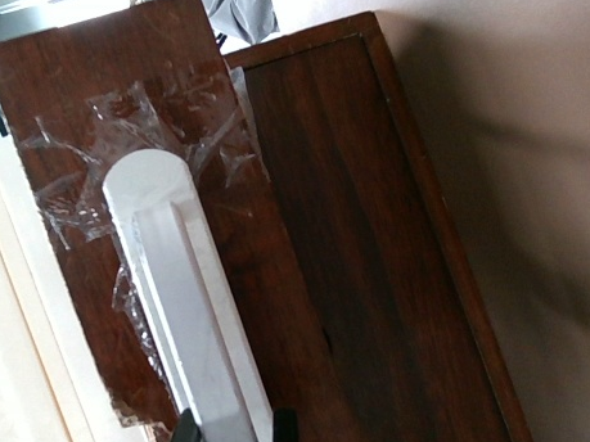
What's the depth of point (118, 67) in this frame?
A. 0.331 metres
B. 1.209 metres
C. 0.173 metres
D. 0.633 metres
C. 0.173 metres

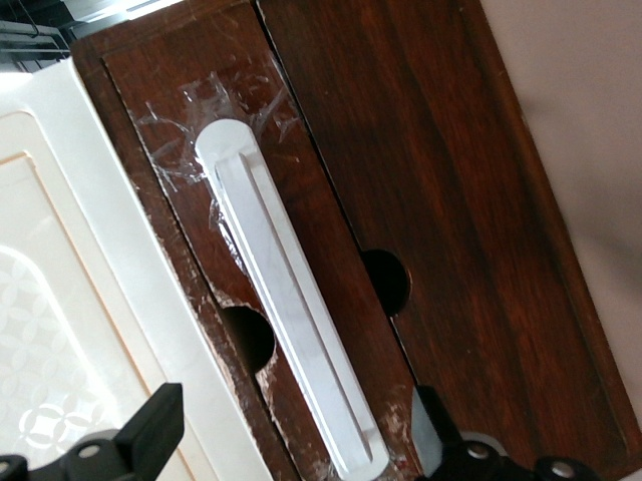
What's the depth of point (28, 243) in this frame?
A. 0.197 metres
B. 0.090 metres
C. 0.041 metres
A. 0.197 metres

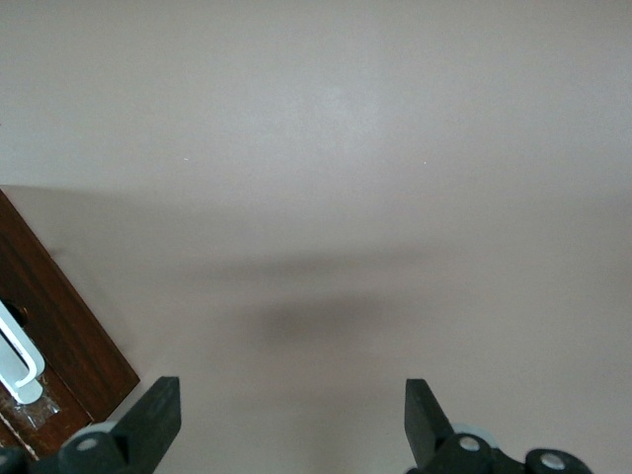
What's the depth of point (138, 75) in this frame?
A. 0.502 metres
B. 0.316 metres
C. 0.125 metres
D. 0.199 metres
A. 0.502 metres

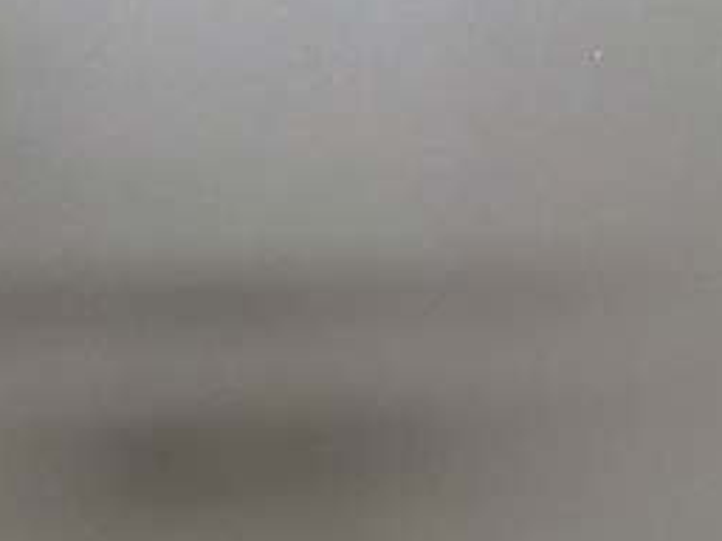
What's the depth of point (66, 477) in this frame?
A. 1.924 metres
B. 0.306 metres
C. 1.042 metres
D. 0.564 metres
D. 0.564 metres

